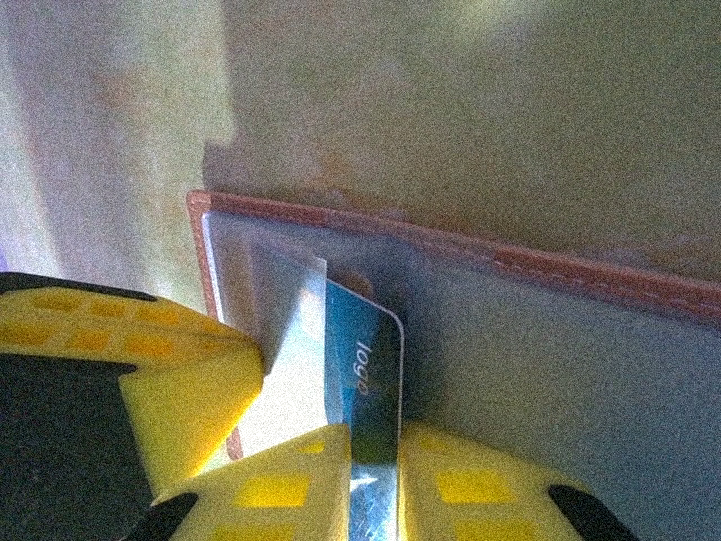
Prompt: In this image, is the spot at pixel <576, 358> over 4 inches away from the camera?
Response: no

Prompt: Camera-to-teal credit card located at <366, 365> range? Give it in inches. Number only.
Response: 3.4

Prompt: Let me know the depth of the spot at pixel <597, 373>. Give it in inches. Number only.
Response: 2.7

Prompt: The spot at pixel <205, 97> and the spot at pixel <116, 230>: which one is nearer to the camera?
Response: spot at pixel <205, 97>

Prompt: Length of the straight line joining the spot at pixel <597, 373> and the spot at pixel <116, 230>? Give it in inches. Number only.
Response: 8.0

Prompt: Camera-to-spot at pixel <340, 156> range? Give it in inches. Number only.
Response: 3.7

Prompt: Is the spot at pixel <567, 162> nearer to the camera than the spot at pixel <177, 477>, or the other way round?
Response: spot at pixel <567, 162>

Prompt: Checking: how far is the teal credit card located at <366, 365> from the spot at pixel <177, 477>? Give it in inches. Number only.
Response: 2.1

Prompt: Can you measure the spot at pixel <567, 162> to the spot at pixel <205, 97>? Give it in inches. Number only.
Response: 3.9

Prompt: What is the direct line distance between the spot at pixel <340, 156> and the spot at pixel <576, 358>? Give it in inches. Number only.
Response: 2.4

